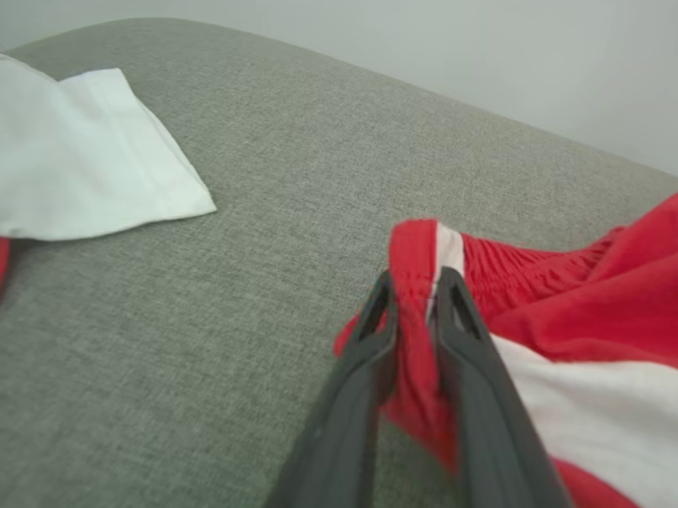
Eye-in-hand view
depth from camera for pixel 227,265
Reply in plain English. It's about 14.9 cm away.
Measured from the camera, is pixel 339,312 farther than pixel 365,110? no
Please report the distance between the lens and pixel 402,73. Reply in plain English. About 44.5 cm from the camera.
Which is closer to the camera if you compare pixel 354,133 and pixel 195,336? Reply in plain English. Pixel 195,336, I think.
What's the camera depth reading for pixel 49,217? Reply in plain English. Roughly 14.7 cm.
